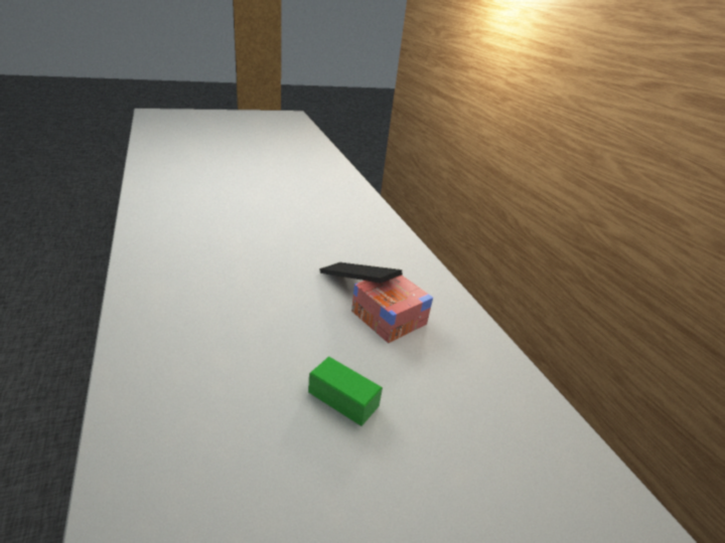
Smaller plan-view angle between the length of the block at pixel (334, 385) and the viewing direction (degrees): 59°
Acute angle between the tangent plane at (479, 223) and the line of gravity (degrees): 0°
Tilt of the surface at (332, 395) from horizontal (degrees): 90°
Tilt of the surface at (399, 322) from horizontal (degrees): 90°
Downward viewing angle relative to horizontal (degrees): 33°
